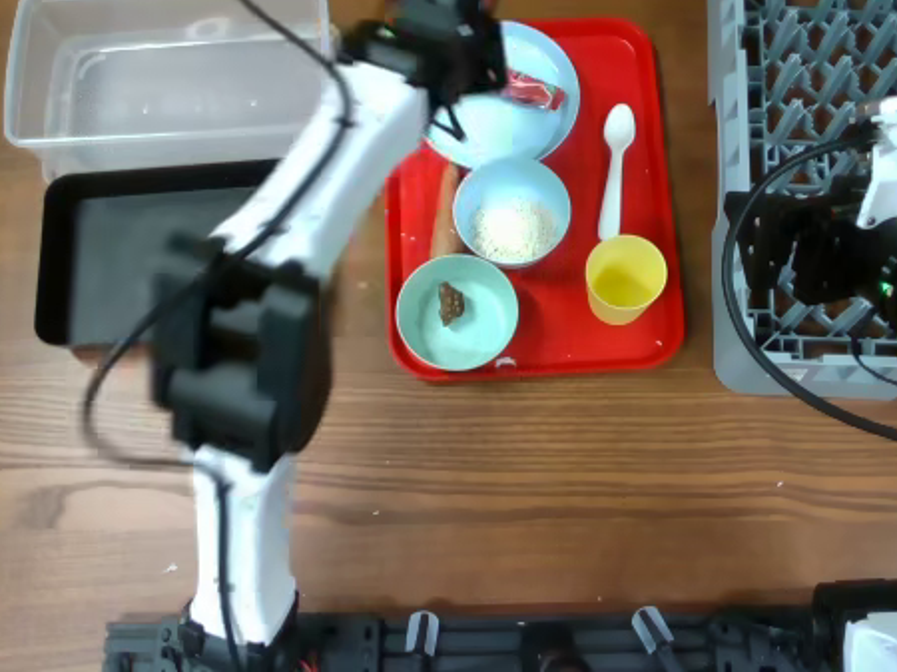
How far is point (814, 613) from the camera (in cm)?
70.5
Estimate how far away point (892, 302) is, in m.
0.553
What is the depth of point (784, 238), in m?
0.583
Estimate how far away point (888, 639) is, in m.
0.642
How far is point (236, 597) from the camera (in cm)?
64.0
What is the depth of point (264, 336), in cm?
55.0
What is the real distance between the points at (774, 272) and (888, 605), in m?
0.278
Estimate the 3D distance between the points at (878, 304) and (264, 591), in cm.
45.8
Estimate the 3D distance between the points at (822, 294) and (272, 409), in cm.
35.5
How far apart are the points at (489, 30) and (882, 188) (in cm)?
35.6
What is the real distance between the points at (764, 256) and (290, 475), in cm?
34.8
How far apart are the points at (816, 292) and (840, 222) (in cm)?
5.0
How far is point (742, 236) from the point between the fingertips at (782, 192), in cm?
6.7
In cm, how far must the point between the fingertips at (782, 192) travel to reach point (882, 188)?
6.8
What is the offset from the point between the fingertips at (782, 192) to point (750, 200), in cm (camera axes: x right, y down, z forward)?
-3.9, 1.3, -5.9
